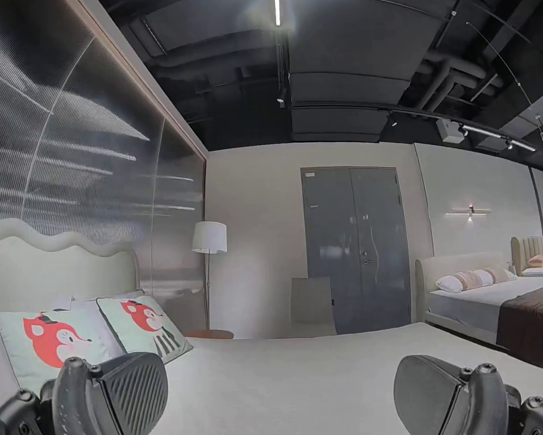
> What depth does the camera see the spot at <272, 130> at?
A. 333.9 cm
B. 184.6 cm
A.
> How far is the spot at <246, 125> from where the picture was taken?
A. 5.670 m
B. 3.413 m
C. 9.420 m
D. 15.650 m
B.
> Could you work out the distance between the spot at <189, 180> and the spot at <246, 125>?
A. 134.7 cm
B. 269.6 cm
A.
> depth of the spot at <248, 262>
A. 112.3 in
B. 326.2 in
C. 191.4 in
A.
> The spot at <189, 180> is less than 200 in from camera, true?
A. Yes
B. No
A.
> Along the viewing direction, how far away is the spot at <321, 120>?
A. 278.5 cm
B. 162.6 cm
A.
